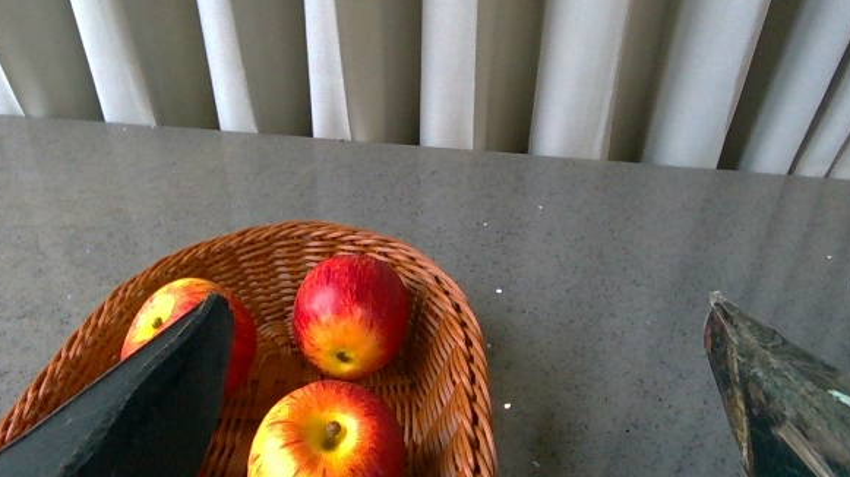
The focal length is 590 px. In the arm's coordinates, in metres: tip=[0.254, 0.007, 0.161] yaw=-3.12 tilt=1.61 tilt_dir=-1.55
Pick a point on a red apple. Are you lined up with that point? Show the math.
Red apple: at (328, 447)
Where the gripper would land if lowered straight down: below the image
Gap right in the image ≈ -0.040 m
Gap up in the image ≈ 0.094 m
Image right, in the arm's axes = (cos(yaw), sin(yaw)) = (cos(-3.12), sin(-3.12)) = (-1.000, -0.022)
Image up, in the arm's axes = (-sin(yaw), cos(yaw)) = (0.022, -1.000)
Move = gap right × image right + gap up × image up = -0.040 × (-1.000, -0.022) + 0.094 × (0.022, -1.000) = (0.042, -0.093) m
Goal = tip + move = (0.254, 0.007) + (0.042, -0.093) = (0.296, -0.086) m
Length of the move = √(0.042² + (-0.093)²) = 0.102 m
Lined up (within 0.02 m)? 0.102 ≥ 0.02, so no
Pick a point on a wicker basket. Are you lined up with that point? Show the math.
Wicker basket: at (435, 388)
Where the gripper would land if lowered straight down: below the image
Gap right in the image ≈ 0.012 m
Gap up in the image ≈ 0.164 m
Image right, in the arm's axes = (cos(yaw), sin(yaw)) = (cos(-3.12), sin(-3.12)) = (-1.000, -0.022)
Image up, in the arm's axes = (-sin(yaw), cos(yaw)) = (0.022, -1.000)
Move = gap right × image right + gap up × image up = 0.012 × (-1.000, -0.022) + 0.164 × (0.022, -1.000) = (-0.008, -0.164) m
Goal = tip + move = (0.254, 0.007) + (-0.008, -0.164) = (0.246, -0.157) m
Length of the move = √((-0.008)² + (-0.164)²) = 0.164 m
Lined up (within 0.02 m)? 0.164 ≥ 0.02, so no
